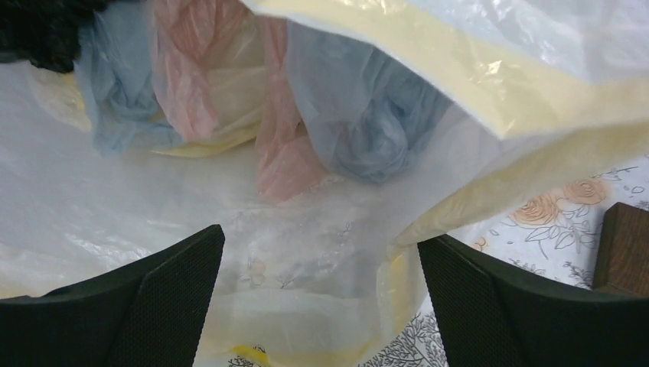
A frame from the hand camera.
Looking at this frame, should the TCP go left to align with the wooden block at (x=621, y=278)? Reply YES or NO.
NO.

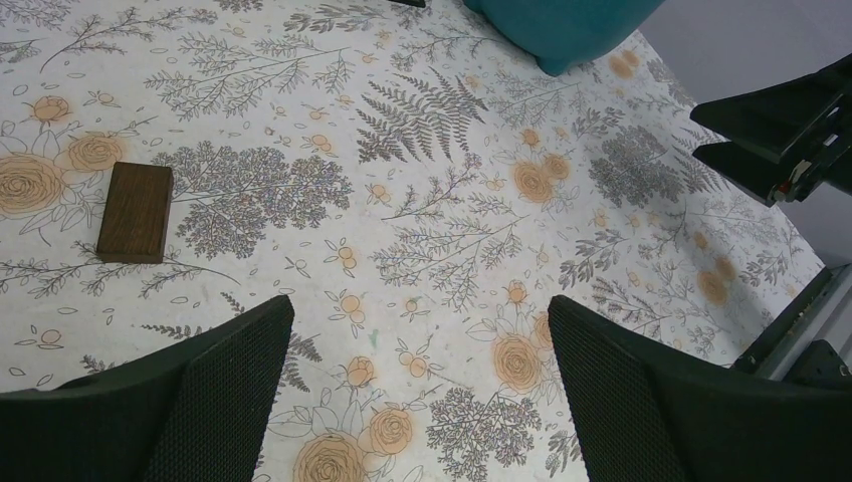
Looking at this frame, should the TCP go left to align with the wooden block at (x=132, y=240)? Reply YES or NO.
YES.

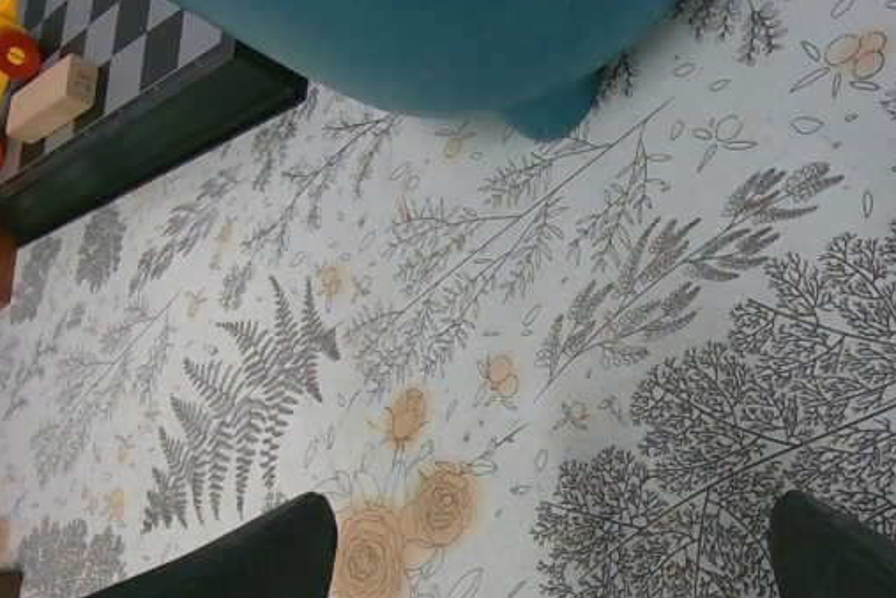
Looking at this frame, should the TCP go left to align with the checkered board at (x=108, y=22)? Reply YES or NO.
YES.

